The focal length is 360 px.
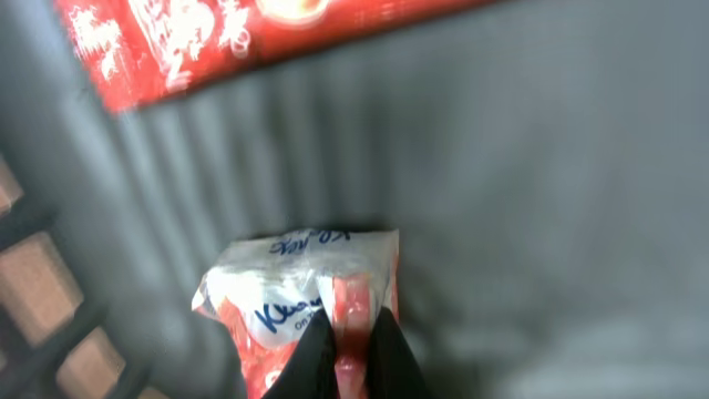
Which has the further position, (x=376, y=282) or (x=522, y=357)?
(x=522, y=357)

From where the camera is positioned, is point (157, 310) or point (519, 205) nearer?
point (519, 205)

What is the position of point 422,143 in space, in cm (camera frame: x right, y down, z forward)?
(1.8, -1.5, 9.6)

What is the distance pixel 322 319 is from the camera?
85mm

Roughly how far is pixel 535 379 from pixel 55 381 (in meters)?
0.15

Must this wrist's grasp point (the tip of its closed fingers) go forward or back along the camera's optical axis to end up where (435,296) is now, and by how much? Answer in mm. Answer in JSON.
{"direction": "forward", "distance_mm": 21}

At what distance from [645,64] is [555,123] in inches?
0.87

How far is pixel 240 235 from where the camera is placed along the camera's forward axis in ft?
0.37

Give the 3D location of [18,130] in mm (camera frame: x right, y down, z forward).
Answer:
(-91, -19, 96)

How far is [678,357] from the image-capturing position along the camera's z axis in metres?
0.12

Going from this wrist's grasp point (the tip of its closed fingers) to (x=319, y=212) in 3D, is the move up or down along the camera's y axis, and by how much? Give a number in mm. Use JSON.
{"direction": "up", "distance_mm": 30}

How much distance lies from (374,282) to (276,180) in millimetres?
42

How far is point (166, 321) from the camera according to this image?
12.8 centimetres

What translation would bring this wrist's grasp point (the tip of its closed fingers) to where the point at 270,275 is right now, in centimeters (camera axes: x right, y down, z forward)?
(-2.0, -1.5, -0.5)

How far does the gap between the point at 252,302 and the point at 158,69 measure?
6.3 centimetres

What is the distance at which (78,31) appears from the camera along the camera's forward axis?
0.285 ft

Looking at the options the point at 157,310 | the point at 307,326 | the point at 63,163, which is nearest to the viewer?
the point at 307,326

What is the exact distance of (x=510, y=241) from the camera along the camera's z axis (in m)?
0.10

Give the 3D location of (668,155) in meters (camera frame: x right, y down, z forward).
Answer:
(0.080, -0.012, 0.091)

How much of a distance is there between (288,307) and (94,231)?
72mm

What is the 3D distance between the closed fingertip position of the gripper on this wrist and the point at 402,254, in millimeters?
28

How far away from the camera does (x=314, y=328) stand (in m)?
0.08

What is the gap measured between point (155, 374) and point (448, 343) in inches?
4.15

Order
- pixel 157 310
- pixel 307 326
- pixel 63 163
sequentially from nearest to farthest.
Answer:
pixel 307 326
pixel 63 163
pixel 157 310

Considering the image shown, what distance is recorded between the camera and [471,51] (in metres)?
0.09

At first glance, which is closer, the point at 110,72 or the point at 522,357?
the point at 110,72

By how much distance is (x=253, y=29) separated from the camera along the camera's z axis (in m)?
0.08
